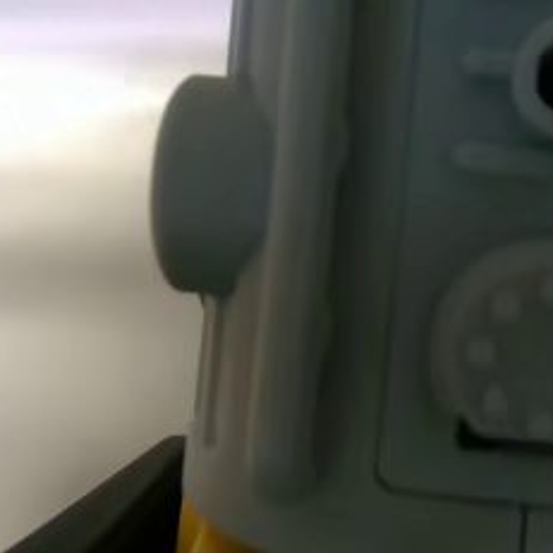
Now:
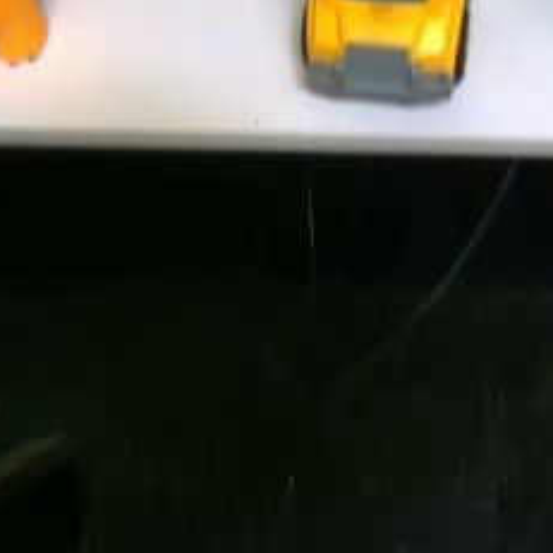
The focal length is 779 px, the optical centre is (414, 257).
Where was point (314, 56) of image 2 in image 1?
out of view
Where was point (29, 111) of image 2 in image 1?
out of view
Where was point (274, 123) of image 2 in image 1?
out of view
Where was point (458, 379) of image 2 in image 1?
out of view
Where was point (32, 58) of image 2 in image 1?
out of view
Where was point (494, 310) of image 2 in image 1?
out of view
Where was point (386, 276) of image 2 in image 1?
out of view
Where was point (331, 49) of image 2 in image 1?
out of view
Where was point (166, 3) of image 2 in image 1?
out of view
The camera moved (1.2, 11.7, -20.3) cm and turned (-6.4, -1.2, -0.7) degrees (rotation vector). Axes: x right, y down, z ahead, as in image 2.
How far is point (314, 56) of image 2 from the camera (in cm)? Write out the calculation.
Match in image 1: out of view, so can't triangulate
Depth ≈ 28.0 cm
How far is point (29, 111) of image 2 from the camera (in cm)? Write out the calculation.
Match in image 1: out of view, so can't triangulate
Depth ≈ 30.7 cm
